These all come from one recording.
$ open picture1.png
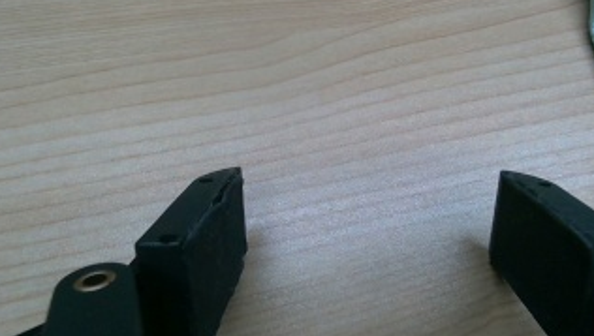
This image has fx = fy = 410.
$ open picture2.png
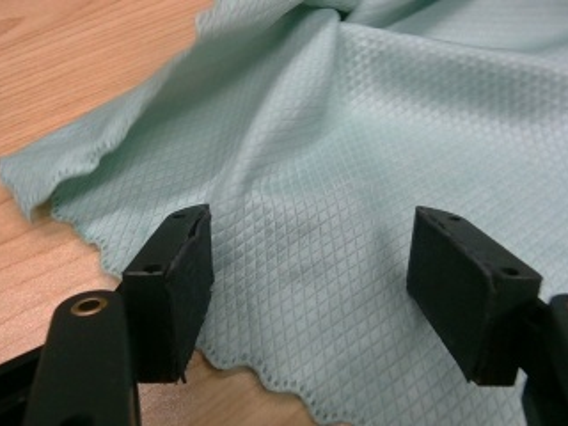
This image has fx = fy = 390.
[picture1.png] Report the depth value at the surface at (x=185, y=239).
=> about 0.065 metres
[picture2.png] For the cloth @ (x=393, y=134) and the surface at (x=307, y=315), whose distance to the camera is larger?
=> the cloth @ (x=393, y=134)
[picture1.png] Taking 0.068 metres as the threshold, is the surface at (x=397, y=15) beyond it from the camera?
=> yep
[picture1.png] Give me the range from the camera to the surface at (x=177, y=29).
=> about 0.153 metres
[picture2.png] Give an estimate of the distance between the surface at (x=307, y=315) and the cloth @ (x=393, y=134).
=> about 0.065 metres
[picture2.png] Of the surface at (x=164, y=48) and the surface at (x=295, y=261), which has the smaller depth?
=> the surface at (x=295, y=261)
